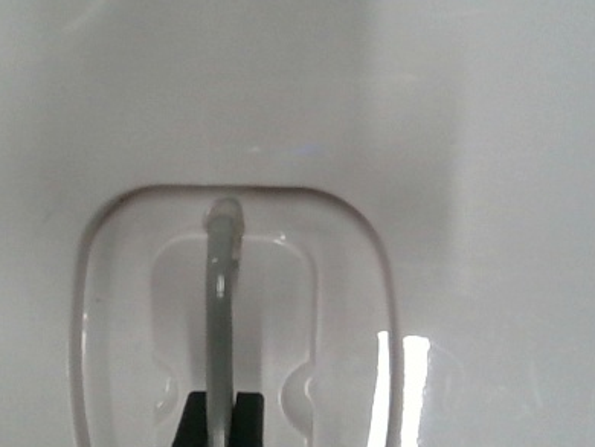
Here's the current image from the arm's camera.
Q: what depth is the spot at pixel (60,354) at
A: Approx. 0.173 metres.
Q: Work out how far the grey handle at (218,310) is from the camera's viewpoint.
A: Approx. 0.164 metres.
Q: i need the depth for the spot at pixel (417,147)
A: Approx. 0.157 metres.
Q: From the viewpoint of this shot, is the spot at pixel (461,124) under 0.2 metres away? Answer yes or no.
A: Yes.
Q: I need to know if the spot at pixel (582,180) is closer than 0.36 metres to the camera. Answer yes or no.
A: Yes.
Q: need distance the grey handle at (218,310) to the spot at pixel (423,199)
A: Approx. 0.063 metres.
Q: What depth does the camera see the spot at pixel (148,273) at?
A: Approx. 0.170 metres.
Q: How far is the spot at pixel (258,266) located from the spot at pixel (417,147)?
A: Approx. 0.054 metres.
